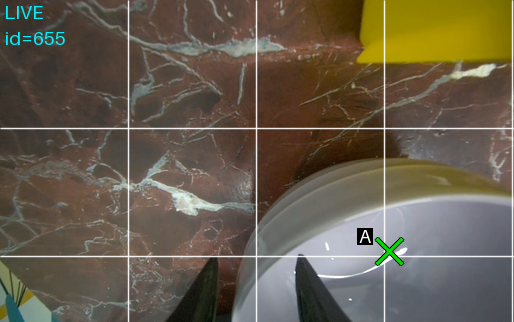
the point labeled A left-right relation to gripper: right
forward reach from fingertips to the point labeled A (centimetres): 2.8
